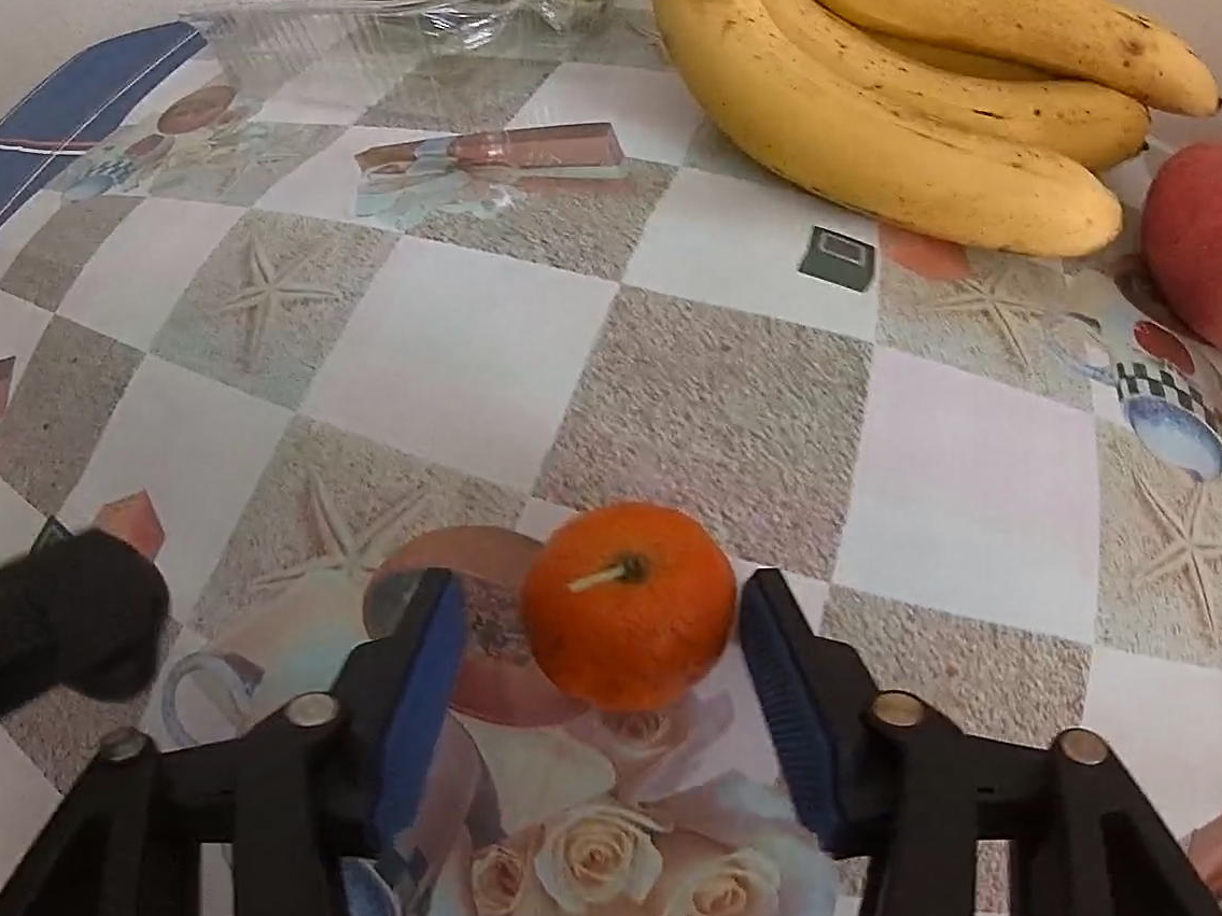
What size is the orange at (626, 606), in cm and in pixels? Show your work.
Physical size ≈ 3.6 cm
Edges: (580, 700), (676, 509)
Size in the image = √((676 - 580)² + (700 - 509)²) = 214 px
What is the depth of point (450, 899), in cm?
9.6
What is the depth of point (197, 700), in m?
0.12
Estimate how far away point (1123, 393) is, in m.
0.14
